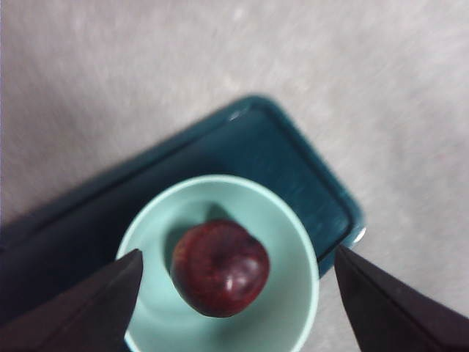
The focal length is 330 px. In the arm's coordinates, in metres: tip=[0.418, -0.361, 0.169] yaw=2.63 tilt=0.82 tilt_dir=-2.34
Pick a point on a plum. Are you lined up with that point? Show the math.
Plum: at (236, 251)
Where the gripper would land if it went straight down: (207, 282)
Gap right in the image ≈ 0.017 m
Gap up in the image ≈ 0.017 m
Image right, in the arm's axes = (cos(yaw), sin(yaw)) = (cos(2.63), sin(2.63)) = (-0.872, 0.490)
Image up, in the arm's axes = (-sin(yaw), cos(yaw)) = (-0.490, -0.872)
Move = gap right * image right + gap up * image up = 0.017 * (-0.872, 0.490) + 0.017 * (-0.490, -0.872) = (-0.023, -0.006) m
Goal = tip + move = (0.418, -0.361) + (-0.023, -0.006) = (0.395, -0.367) m
Distance to move = sqrt((-0.023)^2 + (-0.006)^2) = 0.024 m
Lined up (within 0.02 m)? 0.024 >= 0.02, so no
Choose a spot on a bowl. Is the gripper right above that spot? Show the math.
Bowl: at (287, 239)
Where the gripper would land if it went straight down: (207, 282)
Gap right in the image ≈ 0.055 m
Gap up in the image ≈ 0.030 m
Image right, in the arm's axes = (cos(yaw), sin(yaw)) = (cos(2.63), sin(2.63)) = (-0.872, 0.490)
Image up, in the arm's axes = (-sin(yaw), cos(yaw)) = (-0.490, -0.872)
Move = gap right * image right + gap up * image up = 0.055 * (-0.872, 0.490) + 0.030 * (-0.490, -0.872) = (-0.063, 0.001) m
Goal = tip + move = (0.418, -0.361) + (-0.063, 0.001) = (0.355, -0.360) m
Distance to move = sqrt((-0.063)^2 + 0.001^2) = 0.063 m
Lined up (within 0.02 m)? 0.063 >= 0.02, so no
